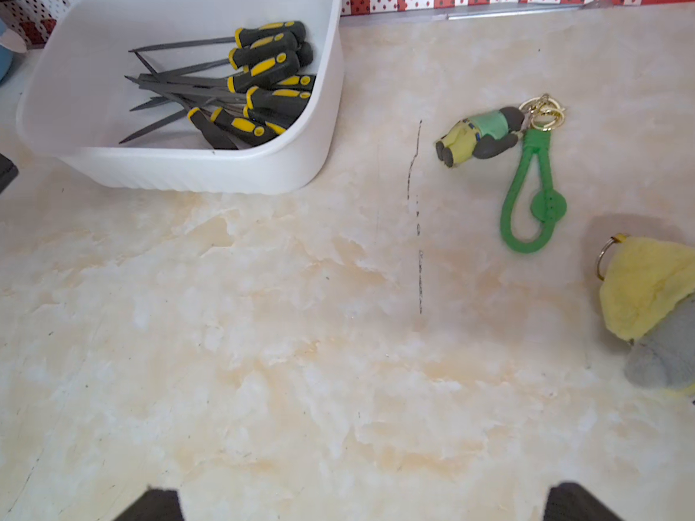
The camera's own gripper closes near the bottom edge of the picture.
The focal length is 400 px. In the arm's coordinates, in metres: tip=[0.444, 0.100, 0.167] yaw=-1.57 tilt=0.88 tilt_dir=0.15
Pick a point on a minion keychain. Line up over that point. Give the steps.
Minion keychain: at (485, 134)
Spot straight below the gripper: (406, 493)
Error right in the image ≈ 0.065 m
Error up in the image ≈ 0.208 m
Image right, in the arm's axes = (cos(yaw), sin(yaw)) = (cos(-1.57), sin(-1.57)) = (0.001, -1.000)
Image up, in the arm's axes = (-sin(yaw), cos(yaw)) = (1.000, 0.001)
Move = error right × image right + error up × image up = 0.065 × (0.001, -1.000) + 0.208 × (1.000, 0.001) = (0.208, -0.065) m
New position = tip + move = (0.444, 0.100) + (0.208, -0.065) = (0.652, 0.035) m
Distance to move = √(0.208² + (-0.065)²) = 0.218 m
Lined up to begin with (within 0.02 m)? 0.218 ≥ 0.02, so no
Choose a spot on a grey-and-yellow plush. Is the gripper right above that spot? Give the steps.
Grey-and-yellow plush: at (694, 324)
Spot straight below the gripper: (406, 493)
Error right in the image ≈ 0.141 m
Error up in the image ≈ 0.070 m
Image right, in the arm's axes = (cos(yaw), sin(yaw)) = (cos(-1.57), sin(-1.57)) = (0.001, -1.000)
Image up, in the arm's axes = (-sin(yaw), cos(yaw)) = (1.000, 0.001)
Move = error right × image right + error up × image up = 0.141 × (0.001, -1.000) + 0.070 × (1.000, 0.001) = (0.070, -0.141) m
New position = tip + move = (0.444, 0.100) + (0.070, -0.141) = (0.514, -0.041) m
Distance to move = √(0.070² + (-0.141)²) = 0.157 m
Lined up (within 0.02 m)? 0.157 ≥ 0.02, so no
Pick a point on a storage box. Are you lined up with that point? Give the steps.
Storage box: at (185, 172)
Spot straight below the gripper: (406, 493)
Error right in the image ≈ -0.147 m
Error up in the image ≈ 0.197 m
Image right, in the arm's axes = (cos(yaw), sin(yaw)) = (cos(-1.57), sin(-1.57)) = (0.001, -1.000)
Image up, in the arm's axes = (-sin(yaw), cos(yaw)) = (1.000, 0.001)
Move = error right × image right + error up × image up = -0.147 × (0.001, -1.000) + 0.197 × (1.000, 0.001) = (0.197, 0.147) m
New position = tip + move = (0.444, 0.100) + (0.197, 0.147) = (0.641, 0.247) m
Distance to move = √(0.197² + 0.147²) = 0.246 m
Lined up (within 0.02 m)? 0.246 ≥ 0.02, so no
